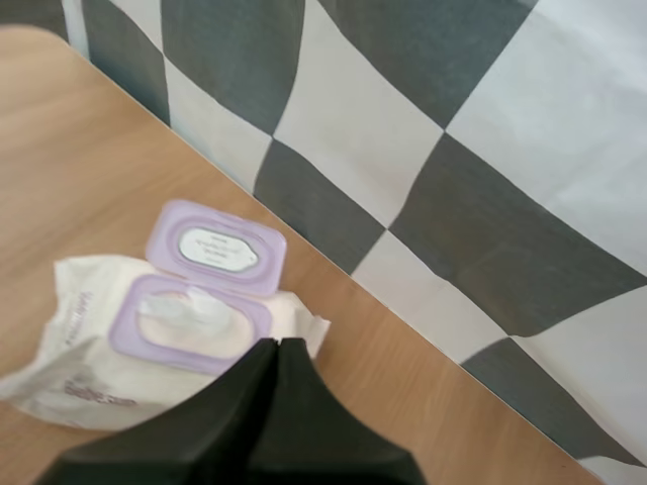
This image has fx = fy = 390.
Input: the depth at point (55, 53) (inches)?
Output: about 20.0 inches
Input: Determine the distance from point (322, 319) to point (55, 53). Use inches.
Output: about 19.5 inches
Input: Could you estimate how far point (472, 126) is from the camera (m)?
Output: about 0.251 metres
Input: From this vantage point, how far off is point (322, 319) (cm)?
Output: about 38.0 centimetres
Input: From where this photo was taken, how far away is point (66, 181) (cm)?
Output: about 41.2 centimetres
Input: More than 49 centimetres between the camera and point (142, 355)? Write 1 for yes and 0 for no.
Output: 0
